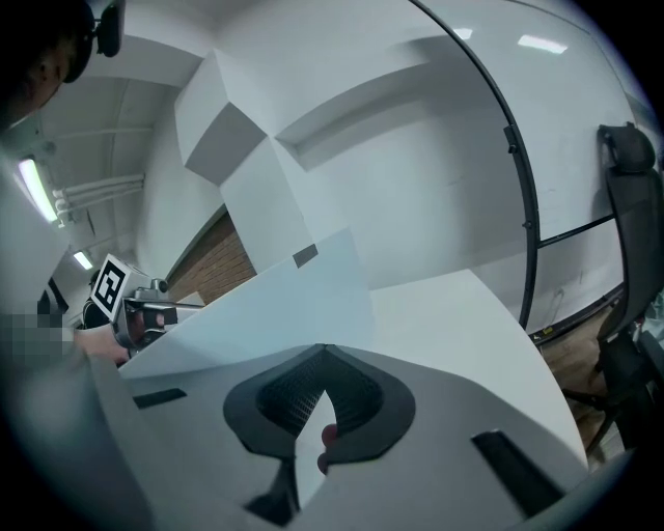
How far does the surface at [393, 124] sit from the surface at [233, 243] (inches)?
Straight-line distance, the surface at [233, 243] to the surface at [393, 124]: 46.9 inches.
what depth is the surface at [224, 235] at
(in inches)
The range from the camera to the surface at [224, 235] is 41.9 inches.
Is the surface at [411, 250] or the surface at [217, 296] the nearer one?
In this photo, of the surface at [411, 250] and the surface at [217, 296], the one closer to the camera is the surface at [411, 250].
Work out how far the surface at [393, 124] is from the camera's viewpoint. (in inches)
Seen from the camera, the surface at [393, 124] lies at a depth of 19.1 inches.
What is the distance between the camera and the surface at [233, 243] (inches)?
The depth at the surface at [233, 243] is 41.5 inches.
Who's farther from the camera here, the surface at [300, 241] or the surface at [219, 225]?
In terms of distance to the camera, between the surface at [300, 241] and the surface at [219, 225] the larger belongs to the surface at [219, 225].
